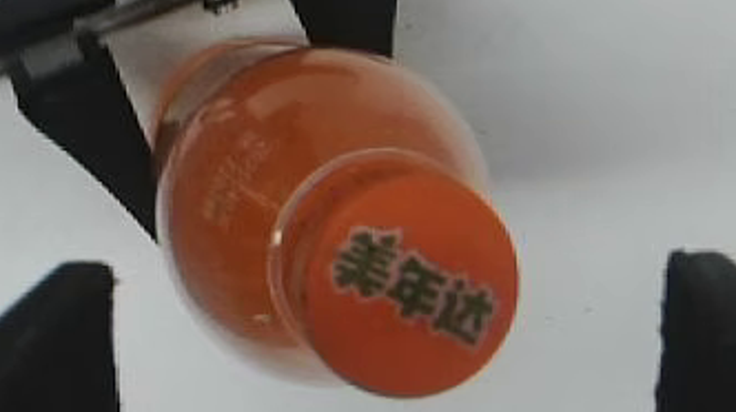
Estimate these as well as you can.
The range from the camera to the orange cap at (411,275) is 5 inches.
